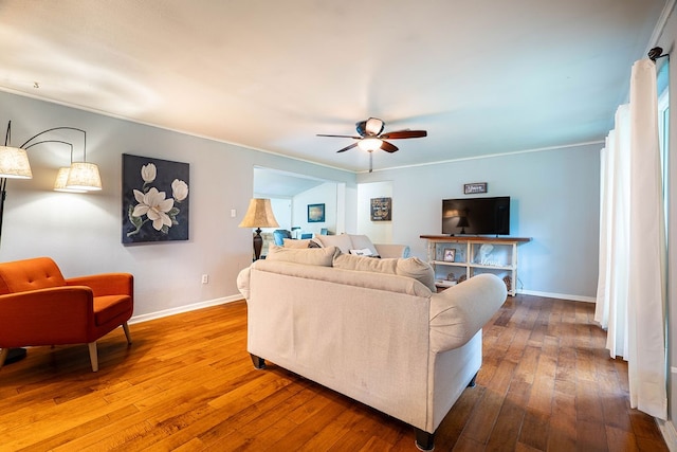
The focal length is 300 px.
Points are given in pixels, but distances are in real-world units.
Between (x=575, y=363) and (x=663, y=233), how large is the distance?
1.37 metres

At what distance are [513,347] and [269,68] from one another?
10.5 feet

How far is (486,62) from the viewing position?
2162 mm

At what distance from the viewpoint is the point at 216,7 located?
162cm

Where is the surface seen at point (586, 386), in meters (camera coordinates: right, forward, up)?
(1.75, 2.10, -1.13)

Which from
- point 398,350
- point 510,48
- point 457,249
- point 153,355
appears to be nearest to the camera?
point 398,350

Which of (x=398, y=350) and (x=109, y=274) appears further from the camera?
(x=109, y=274)

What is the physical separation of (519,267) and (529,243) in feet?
1.33

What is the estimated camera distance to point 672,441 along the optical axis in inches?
58.2

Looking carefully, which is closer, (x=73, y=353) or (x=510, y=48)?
(x=510, y=48)

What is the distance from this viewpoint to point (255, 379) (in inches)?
85.3

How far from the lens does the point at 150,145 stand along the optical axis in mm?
3529

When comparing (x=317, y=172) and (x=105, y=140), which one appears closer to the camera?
(x=105, y=140)

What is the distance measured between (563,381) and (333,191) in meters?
6.56

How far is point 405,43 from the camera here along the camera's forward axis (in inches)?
75.8

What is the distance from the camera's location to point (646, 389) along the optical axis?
5.45 feet

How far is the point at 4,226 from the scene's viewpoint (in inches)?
104

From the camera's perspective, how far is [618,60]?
2150mm

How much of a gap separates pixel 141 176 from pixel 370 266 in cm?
305

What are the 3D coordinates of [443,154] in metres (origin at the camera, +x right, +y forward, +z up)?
(1.77, 5.00, 1.21)

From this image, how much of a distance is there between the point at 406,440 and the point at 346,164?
4.97 meters

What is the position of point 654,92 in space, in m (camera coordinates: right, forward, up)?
(1.76, 1.66, 0.74)

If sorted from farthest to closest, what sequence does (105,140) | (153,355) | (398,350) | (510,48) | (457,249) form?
(457,249), (105,140), (153,355), (510,48), (398,350)
